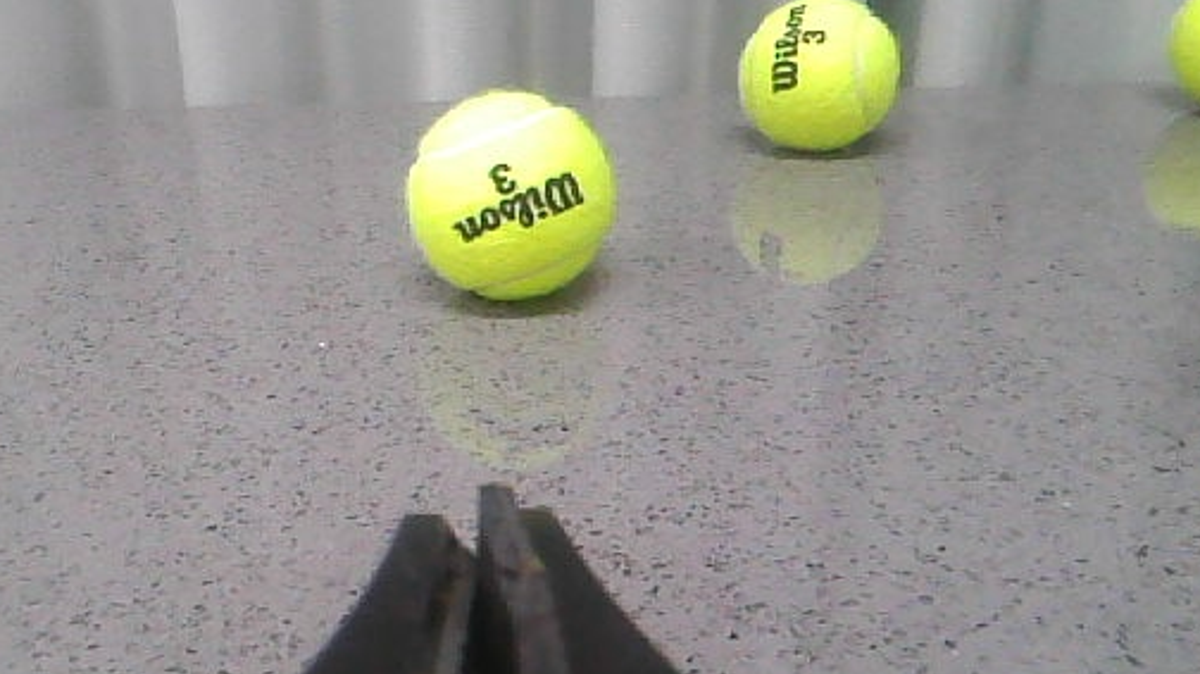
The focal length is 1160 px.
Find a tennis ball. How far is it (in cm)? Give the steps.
Pixel: (508, 186)
Edges: (510, 91), (510, 298)
Apparent size = 298 - 91 = 207 px
Physical size ≈ 6.5 cm
Distance = focal length · physical size / apparent size = 1160 · 6.5 / 207 = 36.4 cm
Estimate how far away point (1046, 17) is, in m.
0.646
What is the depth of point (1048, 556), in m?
0.249
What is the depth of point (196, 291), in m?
0.404
